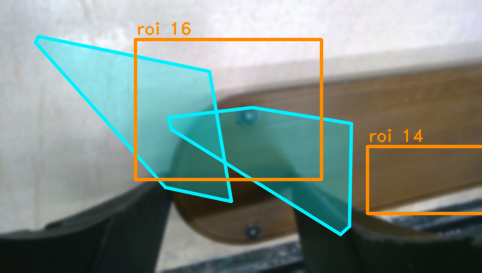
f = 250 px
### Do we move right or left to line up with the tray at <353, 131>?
right

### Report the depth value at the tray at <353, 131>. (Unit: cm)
about 15 cm

